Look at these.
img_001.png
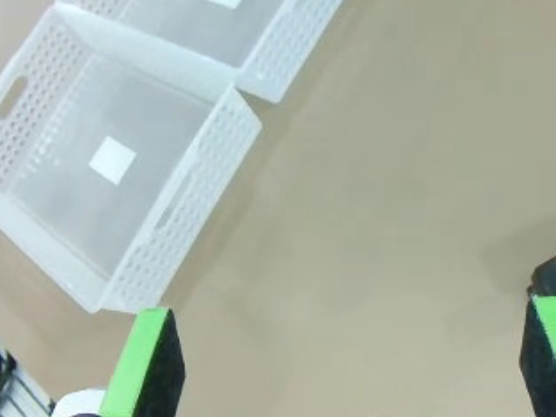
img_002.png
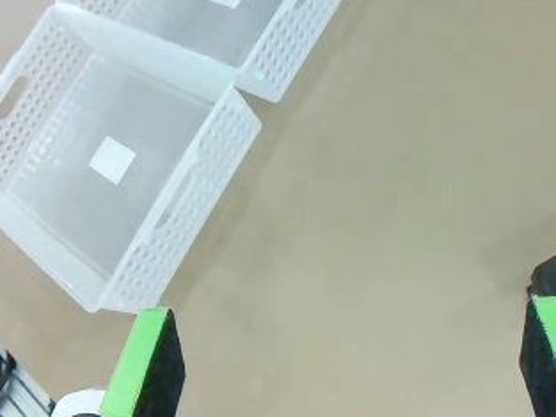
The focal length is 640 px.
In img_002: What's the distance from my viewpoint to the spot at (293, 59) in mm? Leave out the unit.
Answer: 543
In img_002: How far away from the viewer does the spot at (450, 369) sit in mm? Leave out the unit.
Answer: 418
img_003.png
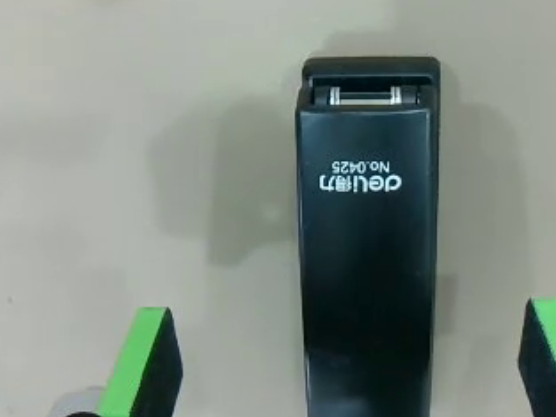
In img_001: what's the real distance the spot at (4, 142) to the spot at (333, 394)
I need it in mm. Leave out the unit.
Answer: 444
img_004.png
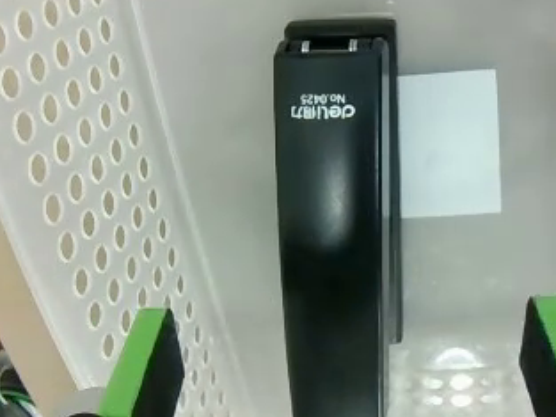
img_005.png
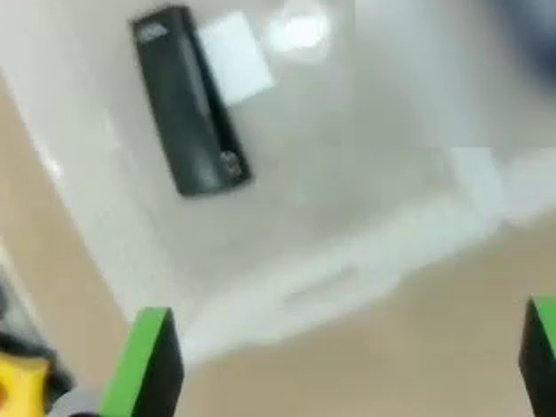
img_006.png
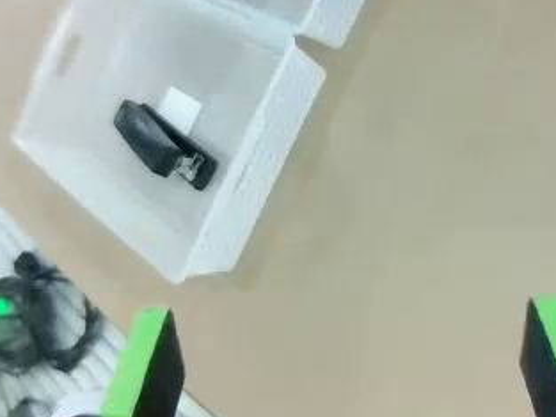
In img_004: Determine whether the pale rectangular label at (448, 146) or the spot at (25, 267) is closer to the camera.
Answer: spot at (25, 267)
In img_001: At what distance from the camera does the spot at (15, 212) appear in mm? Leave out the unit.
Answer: 624
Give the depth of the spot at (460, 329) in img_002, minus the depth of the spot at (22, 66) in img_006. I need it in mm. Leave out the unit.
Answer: -363
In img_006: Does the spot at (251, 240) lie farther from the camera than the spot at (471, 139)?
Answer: yep
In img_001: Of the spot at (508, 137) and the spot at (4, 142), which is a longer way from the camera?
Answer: spot at (4, 142)
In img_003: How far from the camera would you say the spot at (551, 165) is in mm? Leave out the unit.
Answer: 154
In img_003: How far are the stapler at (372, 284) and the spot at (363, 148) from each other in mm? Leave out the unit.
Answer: 28
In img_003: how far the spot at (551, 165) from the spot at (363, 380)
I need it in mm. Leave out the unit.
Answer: 72
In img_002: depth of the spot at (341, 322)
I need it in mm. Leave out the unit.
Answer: 464
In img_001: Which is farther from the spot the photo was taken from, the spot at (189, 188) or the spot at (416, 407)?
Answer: spot at (189, 188)
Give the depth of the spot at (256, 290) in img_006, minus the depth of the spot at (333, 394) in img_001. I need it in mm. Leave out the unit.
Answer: 98
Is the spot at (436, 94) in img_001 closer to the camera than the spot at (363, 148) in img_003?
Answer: nope
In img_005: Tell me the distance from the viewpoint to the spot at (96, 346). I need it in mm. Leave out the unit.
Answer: 461
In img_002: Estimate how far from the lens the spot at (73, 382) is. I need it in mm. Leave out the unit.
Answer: 556
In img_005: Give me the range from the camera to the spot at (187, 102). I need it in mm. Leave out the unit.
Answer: 361
